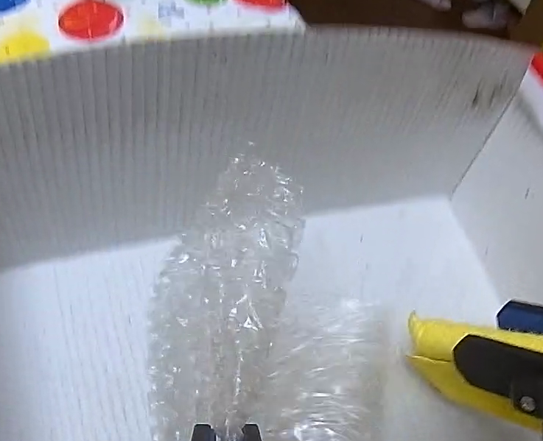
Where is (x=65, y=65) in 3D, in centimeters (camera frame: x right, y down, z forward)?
(-6.2, -5.0, 15.8)

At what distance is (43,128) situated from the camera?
17.2 cm

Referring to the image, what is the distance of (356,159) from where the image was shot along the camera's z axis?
9.75 inches

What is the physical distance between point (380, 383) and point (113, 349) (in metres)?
0.113

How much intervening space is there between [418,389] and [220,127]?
0.139m

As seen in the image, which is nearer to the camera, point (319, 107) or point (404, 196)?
point (319, 107)

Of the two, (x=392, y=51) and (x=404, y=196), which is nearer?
(x=392, y=51)

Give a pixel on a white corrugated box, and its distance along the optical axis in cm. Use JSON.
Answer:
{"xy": [155, 132], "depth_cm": 19.3}

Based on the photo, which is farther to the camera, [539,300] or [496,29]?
[496,29]

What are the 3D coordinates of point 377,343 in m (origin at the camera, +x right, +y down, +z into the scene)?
(0.047, 0.053, 0.236)

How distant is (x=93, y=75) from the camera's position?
0.542ft

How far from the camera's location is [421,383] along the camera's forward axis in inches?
9.12

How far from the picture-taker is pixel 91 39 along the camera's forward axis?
12.83 inches

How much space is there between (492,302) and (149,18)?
275 millimetres

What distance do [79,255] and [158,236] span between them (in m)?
0.037

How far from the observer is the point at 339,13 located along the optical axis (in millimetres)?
1780

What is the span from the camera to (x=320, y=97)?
0.210m

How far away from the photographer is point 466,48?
0.694 feet
